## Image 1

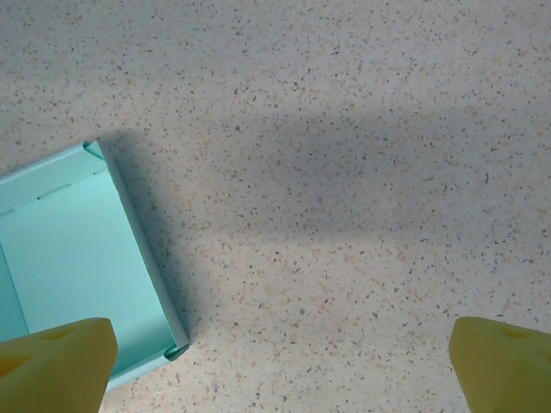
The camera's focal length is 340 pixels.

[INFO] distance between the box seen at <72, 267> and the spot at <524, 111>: 36.0 cm.
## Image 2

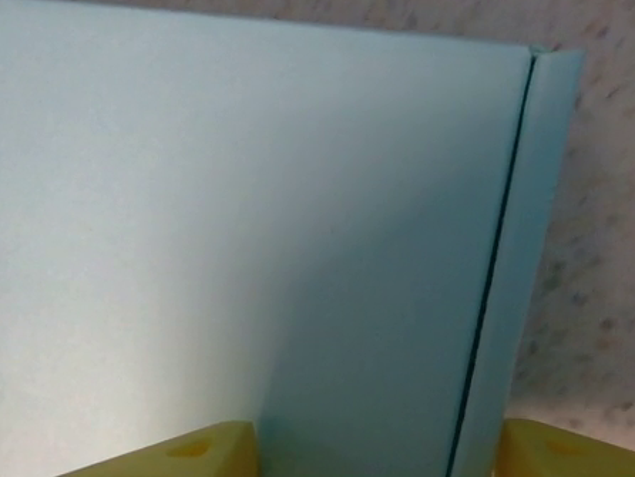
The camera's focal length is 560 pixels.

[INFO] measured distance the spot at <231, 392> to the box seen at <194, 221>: 3.0 cm.
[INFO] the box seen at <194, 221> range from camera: 9.8 cm.
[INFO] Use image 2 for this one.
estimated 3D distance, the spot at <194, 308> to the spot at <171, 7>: 8.6 cm.
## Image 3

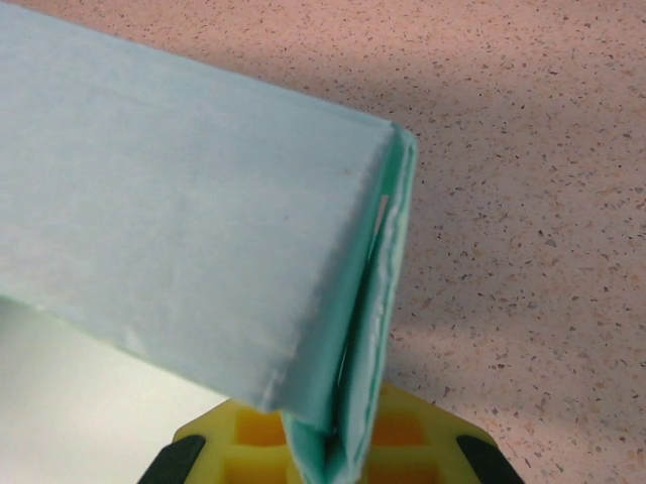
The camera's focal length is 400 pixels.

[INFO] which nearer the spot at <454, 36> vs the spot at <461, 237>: The spot at <461, 237>.
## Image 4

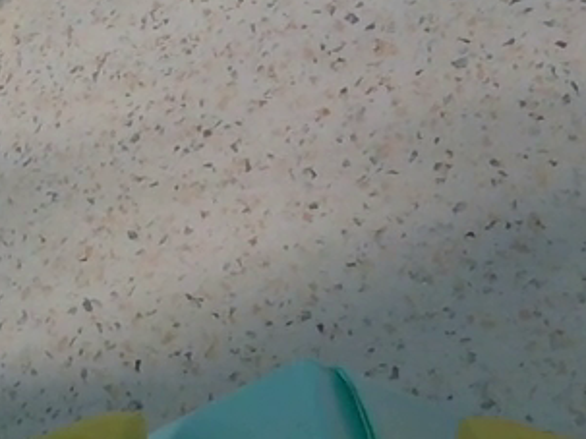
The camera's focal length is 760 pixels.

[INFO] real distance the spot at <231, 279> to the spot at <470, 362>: 7.4 cm.
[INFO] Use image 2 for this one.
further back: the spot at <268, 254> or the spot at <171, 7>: The spot at <171, 7>.
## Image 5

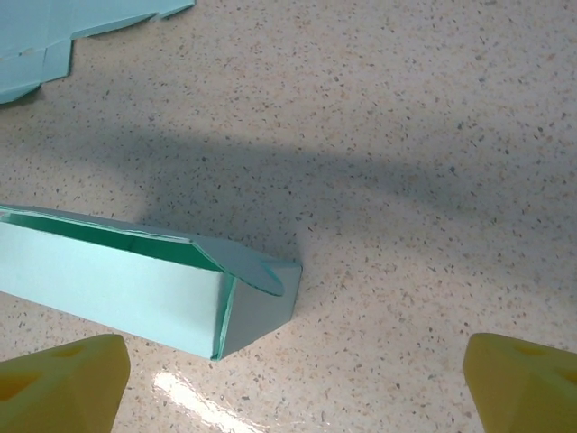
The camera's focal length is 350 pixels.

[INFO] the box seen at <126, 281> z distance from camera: 16.3 cm.
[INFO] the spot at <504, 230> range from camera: 22.0 cm.
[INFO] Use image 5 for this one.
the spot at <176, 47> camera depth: 32.6 cm.
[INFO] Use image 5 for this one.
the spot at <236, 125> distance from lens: 29.0 cm.
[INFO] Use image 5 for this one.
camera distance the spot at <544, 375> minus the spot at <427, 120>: -18.1 cm.
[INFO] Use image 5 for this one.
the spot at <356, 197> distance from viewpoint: 25.1 cm.
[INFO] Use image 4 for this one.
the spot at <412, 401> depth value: 18.8 cm.
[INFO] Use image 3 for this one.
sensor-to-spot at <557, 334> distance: 18.3 cm.
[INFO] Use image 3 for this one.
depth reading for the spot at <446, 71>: 26.0 cm.
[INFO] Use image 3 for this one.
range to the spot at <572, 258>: 19.5 cm.
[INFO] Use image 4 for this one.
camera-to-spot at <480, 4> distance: 21.6 cm.
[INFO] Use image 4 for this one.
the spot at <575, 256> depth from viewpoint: 18.4 cm.
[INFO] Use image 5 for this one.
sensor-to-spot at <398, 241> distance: 23.6 cm.
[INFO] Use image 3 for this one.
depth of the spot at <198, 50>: 31.7 cm.
